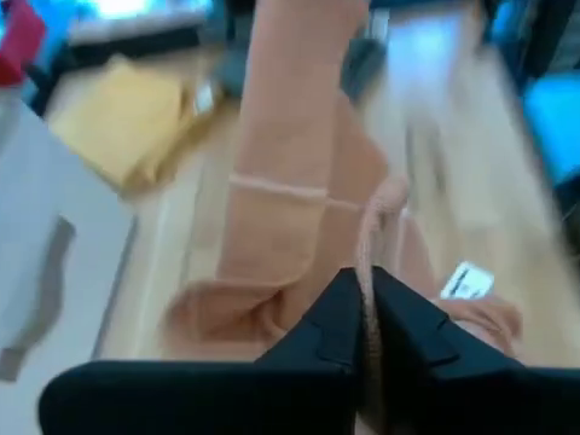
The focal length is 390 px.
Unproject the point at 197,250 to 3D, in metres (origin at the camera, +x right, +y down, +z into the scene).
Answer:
(-0.108, 0.039, 0.469)

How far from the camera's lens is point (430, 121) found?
0.49 meters

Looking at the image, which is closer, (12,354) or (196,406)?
(196,406)

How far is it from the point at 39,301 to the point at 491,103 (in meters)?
0.54

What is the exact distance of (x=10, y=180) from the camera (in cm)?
33.5

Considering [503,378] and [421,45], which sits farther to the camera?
[421,45]

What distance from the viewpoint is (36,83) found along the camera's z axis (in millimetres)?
730

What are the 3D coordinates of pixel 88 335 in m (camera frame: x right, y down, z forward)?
(-0.208, 0.123, 0.416)

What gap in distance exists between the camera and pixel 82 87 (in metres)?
0.69

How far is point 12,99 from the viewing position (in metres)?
0.35

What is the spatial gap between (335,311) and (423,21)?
63.5 centimetres

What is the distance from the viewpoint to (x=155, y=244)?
487mm

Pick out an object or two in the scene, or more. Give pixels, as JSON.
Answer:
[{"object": "towel", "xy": [373, 259]}]

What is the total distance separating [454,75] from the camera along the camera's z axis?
51.9 centimetres

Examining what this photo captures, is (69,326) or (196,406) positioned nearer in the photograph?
(196,406)

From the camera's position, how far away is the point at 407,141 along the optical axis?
48.0 cm

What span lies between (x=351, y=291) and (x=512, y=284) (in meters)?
0.35

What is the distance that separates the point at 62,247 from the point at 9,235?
0.185 feet
